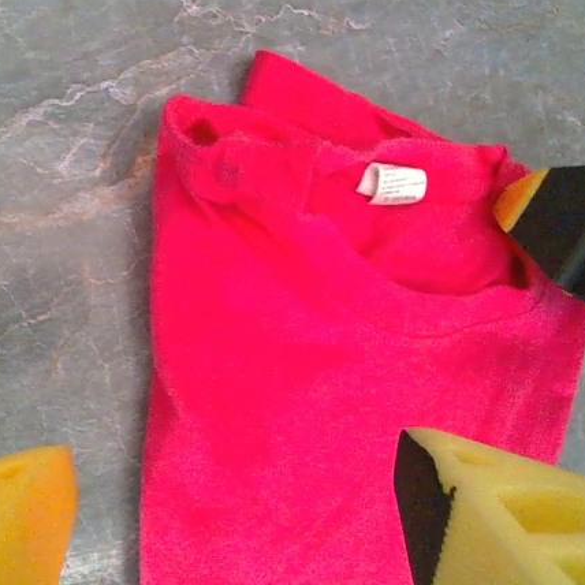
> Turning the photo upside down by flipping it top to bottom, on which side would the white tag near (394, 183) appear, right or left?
right
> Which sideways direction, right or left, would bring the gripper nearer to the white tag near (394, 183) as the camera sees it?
right
